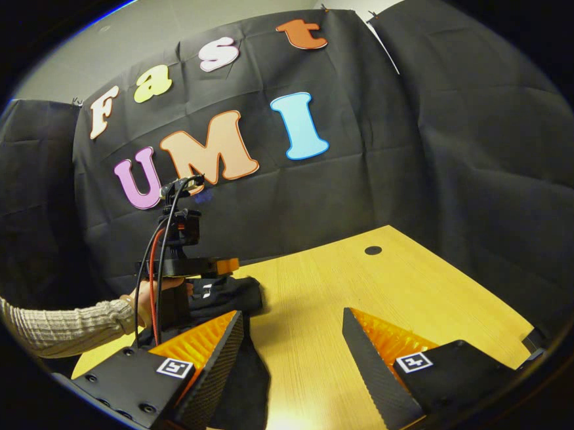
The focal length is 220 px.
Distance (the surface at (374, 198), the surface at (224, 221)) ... 23.2 inches.
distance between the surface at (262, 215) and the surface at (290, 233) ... 5.2 inches.
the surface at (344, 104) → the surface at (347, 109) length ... 1.0 inches.
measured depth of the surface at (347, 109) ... 27.6 inches.
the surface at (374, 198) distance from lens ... 30.3 inches.
